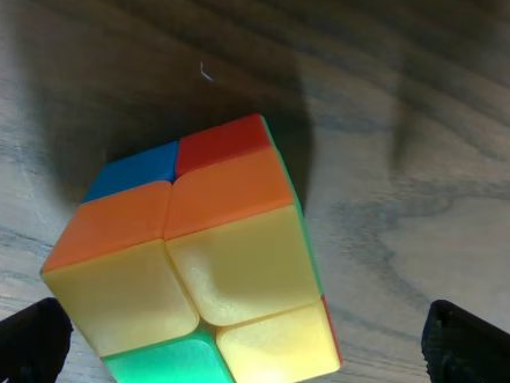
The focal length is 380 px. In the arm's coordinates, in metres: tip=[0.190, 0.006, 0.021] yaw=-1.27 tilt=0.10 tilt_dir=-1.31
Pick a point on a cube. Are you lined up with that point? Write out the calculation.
Cube: pixel (180, 265)
Spot straight below the gripper: (236, 319)
Gap right in the image ≈ -0.012 m
Gap up in the image ≈ 0.027 m
Image right, in the arm's axes = (cos(yaw), sin(yaw)) = (cos(-1.27), sin(-1.27)) = (0.296, -0.955)
Image up, in the arm's axes = (-sin(yaw), cos(yaw)) = (0.955, 0.296)
Move = gap right · image right + gap up · image up = -0.012 · (0.296, -0.955) + 0.027 · (0.955, 0.296) = (0.022, 0.019) m
New position = tip + move = (0.190, 0.006) + (0.022, 0.019) = (0.212, 0.025) m
Length of the move = √(0.022² + 0.019²) = 0.029 m
Lined up (within 0.02 m)? 0.029 ≥ 0.02, so no
